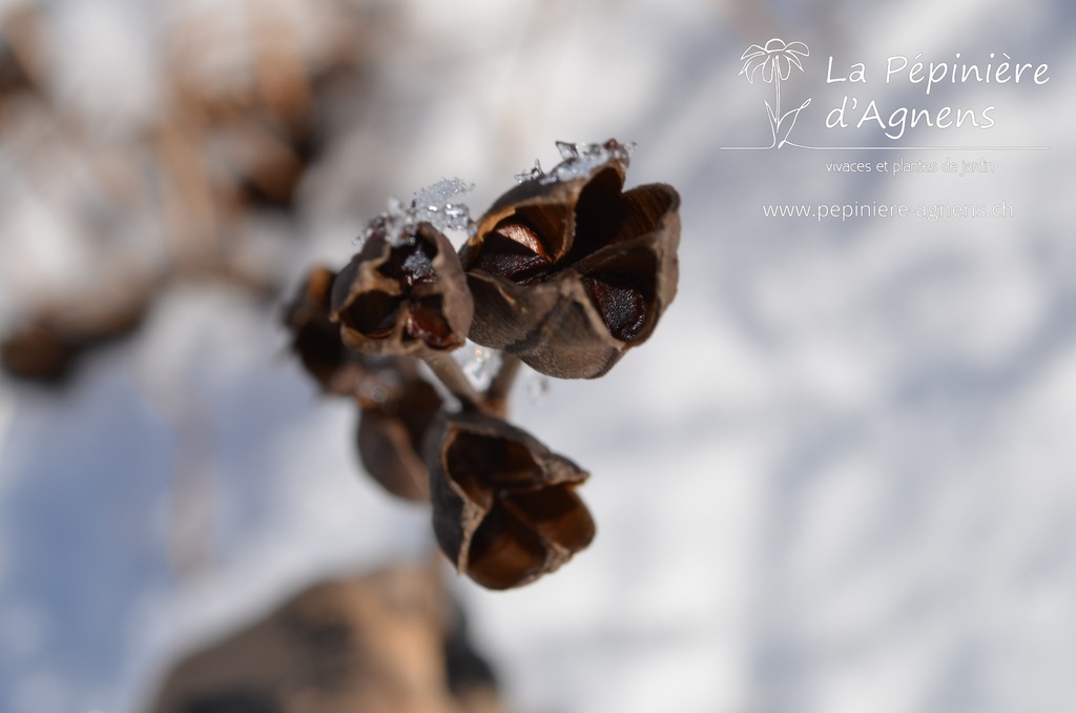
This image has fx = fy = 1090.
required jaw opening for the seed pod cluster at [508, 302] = 2.7 centimeters
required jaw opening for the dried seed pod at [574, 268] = 1.3 centimeters
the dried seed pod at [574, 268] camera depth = 7.5 centimeters
